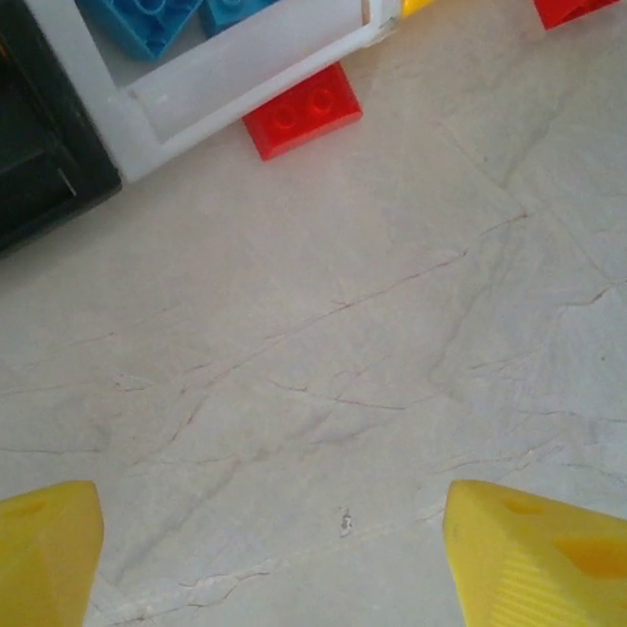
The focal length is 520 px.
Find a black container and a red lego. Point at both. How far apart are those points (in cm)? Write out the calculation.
Black container: at (17, 156), depth ≈ 15.0 cm
Red lego: at (322, 106), depth ≈ 20.0 cm
Gap across the image ≈ 10.0 cm
Depth gap = 20.0 - 15.0 = 5.0 cm
Straight-line distance = √(gap across the image² + depth gap²) = √(10.0² + 5.0²) = 11.2 cm
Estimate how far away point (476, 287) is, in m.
0.231
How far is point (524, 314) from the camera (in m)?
0.236
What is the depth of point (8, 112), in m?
0.191
